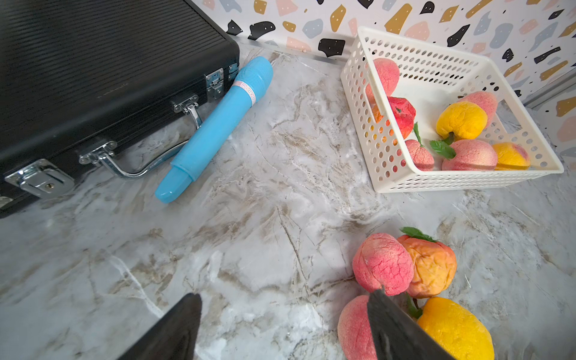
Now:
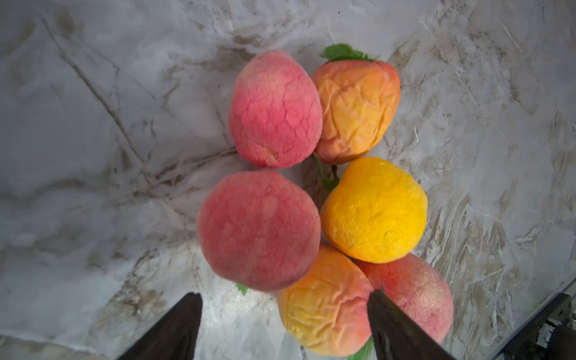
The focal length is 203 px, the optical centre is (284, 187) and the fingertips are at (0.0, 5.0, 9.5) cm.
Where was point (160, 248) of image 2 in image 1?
[308, 339]
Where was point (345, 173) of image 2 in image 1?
[427, 306]
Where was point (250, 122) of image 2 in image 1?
[379, 271]
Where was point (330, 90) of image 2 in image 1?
[414, 255]
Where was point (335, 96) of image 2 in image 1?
[418, 259]
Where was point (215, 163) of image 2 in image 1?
[340, 285]
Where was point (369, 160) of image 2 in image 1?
[443, 300]
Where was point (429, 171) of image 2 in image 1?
[486, 313]
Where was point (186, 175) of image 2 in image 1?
[325, 291]
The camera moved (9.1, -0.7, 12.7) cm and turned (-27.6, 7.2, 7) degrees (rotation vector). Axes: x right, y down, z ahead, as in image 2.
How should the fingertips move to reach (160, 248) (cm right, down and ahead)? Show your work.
In image 1: (308, 339)
Lens distortion: small
With the camera's turn undone = (308, 339) rotated by (27.6, -7.2, -7) degrees = (289, 218)
Parallax in x = 289 - 160 = 129 px
Pixels from centre = 289 - 284 = 5 px
Depth = (focal length * move right - pixels from centre * move ahead) / parallax = (203 * 9.1 - 5 * 12.7) / 129 = (1847.3 - 63.5) / 129 = 1783.8 / 129 = 13.8 cm
Right of the camera: about -8.4 cm
Down from the camera: about 3.9 cm
Offset = (right, down, depth) - fingertips = (-8.4, 3.9, 13.8) - (0.0, 5.0, 9.5) = (-8.4, -1.1, 4.3) cm
Between the fingers? no
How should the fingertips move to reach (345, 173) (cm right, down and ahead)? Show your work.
In image 1: (427, 306)
Lens distortion: small, but non-square pixels can throw off triangulation
Depth: about 14.0 cm
Right of the camera = (x - centre x) * depth / focal length = (345 - 284) * 14.0 / 203 = 4.2 cm
Down from the camera = (y - centre y) * depth / focal length = (173 - 187) * 14.0 / 203 = -1.0 cm
Offset = (right, down, depth) - fingertips = (4.2, -1.0, 14.0) - (0.0, 5.0, 9.5) = (4.2, -6.0, 4.5) cm
Between the fingers? no
